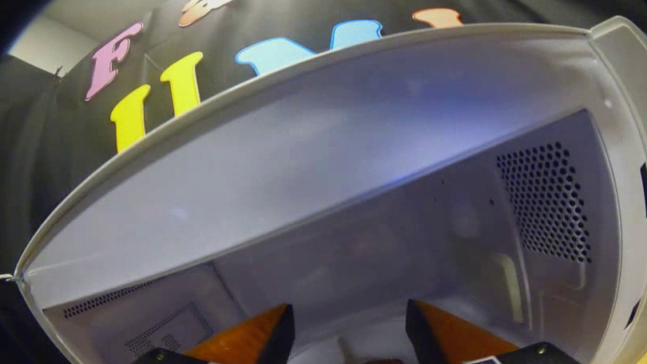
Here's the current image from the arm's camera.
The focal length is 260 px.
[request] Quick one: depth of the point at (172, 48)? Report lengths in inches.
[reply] Depth: 22 inches.
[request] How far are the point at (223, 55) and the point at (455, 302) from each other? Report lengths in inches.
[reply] About 27 inches, straight-line.
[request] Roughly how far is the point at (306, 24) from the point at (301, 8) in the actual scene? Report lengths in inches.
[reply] It comes to 3 inches.
